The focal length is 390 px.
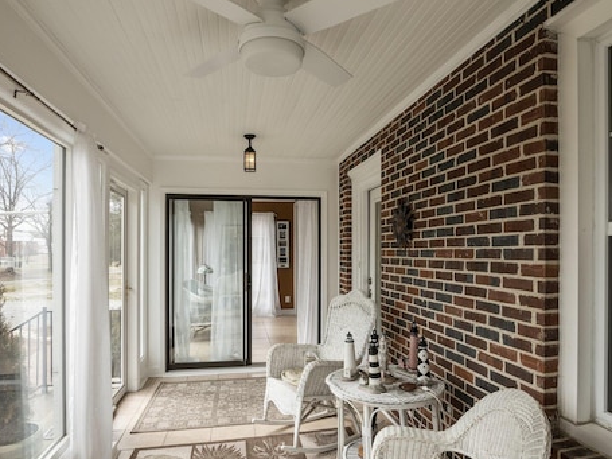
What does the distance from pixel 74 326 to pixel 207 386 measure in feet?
6.72

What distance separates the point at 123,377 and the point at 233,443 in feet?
5.28

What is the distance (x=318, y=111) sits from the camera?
3.00 m

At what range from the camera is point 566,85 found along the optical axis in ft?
4.99

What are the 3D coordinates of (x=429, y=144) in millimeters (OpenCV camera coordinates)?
(791, -537, 2471)

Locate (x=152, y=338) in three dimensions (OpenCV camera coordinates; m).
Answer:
(-1.70, 1.22, 4.32)

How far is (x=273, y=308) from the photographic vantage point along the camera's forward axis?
775 cm

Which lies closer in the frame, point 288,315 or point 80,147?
point 80,147

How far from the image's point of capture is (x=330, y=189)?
182 inches

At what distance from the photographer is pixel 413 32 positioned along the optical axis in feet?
6.32

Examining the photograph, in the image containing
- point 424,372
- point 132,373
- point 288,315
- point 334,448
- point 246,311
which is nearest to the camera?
point 424,372

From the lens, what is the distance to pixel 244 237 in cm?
463

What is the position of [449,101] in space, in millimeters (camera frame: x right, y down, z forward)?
(829, -731, 2232)

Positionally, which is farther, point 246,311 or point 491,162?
point 246,311

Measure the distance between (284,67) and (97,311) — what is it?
179 centimetres

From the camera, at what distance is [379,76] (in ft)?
7.91

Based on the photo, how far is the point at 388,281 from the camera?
10.3 feet

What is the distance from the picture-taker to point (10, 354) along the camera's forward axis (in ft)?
6.17

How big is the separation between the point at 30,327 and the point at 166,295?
7.68 feet

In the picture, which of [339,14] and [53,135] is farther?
[53,135]

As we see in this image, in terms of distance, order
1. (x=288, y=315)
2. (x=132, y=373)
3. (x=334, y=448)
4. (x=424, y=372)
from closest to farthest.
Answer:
(x=424, y=372) < (x=334, y=448) < (x=132, y=373) < (x=288, y=315)

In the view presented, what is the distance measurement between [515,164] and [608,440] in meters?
1.12

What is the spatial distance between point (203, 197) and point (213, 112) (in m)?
1.67
